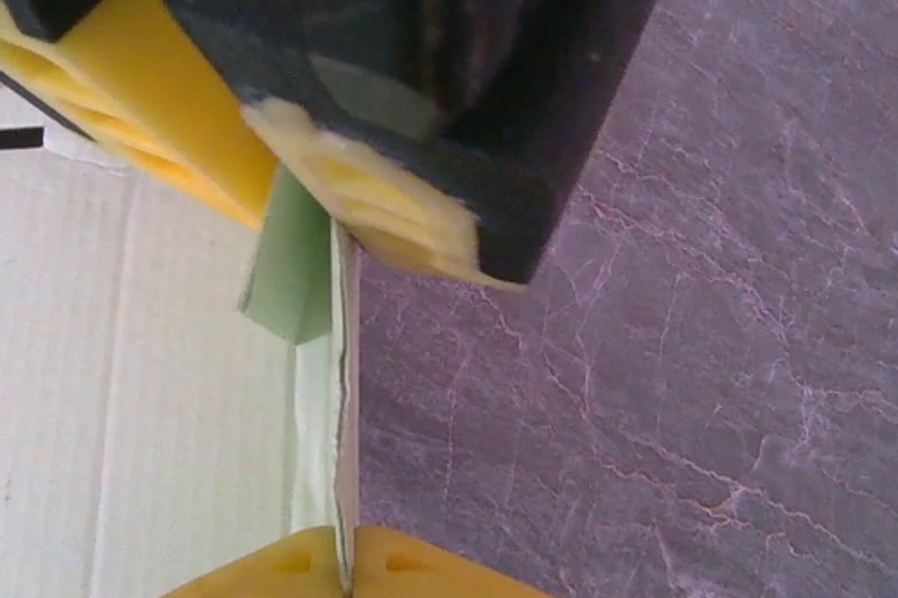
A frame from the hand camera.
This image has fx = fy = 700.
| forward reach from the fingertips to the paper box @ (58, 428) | 1.5 inches |
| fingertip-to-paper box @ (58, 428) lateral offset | 2.1 inches to the left |
